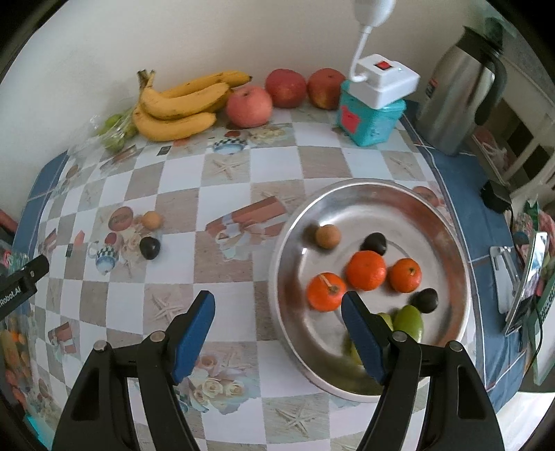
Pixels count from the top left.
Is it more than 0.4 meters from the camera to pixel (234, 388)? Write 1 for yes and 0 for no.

0

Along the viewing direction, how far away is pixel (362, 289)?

About 0.194 meters

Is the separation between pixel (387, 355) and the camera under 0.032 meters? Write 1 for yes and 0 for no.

0

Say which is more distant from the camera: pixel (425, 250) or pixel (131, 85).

Pixel (131, 85)

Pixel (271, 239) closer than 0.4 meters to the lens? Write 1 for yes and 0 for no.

1

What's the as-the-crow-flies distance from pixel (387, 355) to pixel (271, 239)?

About 0.184 meters

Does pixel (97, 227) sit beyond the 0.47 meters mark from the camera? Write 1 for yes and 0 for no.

0

